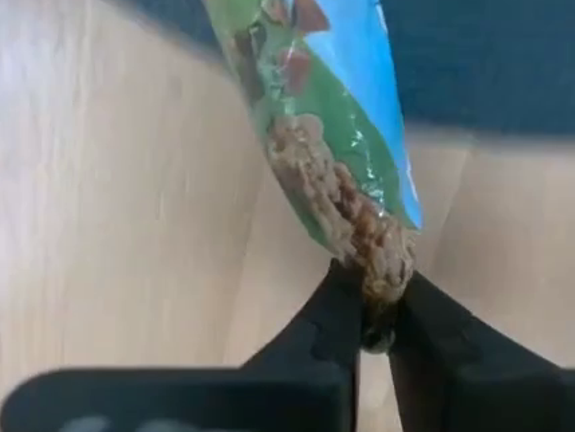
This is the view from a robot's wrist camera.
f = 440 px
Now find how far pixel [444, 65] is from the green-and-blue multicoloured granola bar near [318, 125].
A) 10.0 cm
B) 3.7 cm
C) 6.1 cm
B
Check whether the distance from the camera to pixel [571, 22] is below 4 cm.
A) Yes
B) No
B
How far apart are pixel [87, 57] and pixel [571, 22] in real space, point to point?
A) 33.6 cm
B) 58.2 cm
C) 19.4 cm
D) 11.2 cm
D
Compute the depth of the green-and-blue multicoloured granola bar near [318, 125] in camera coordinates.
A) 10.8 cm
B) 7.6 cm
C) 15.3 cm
B
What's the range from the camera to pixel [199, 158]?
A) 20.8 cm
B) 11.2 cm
B
